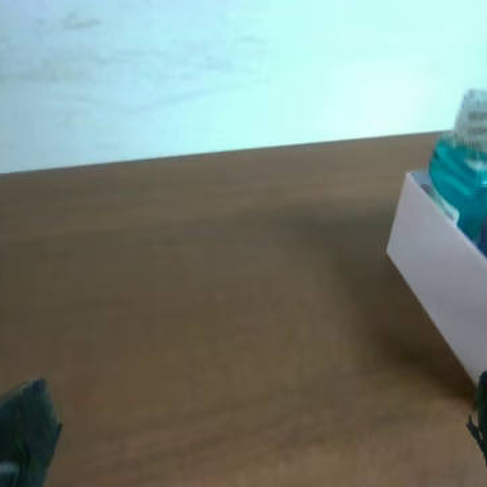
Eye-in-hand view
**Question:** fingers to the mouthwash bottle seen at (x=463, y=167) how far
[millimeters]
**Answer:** About 288 mm

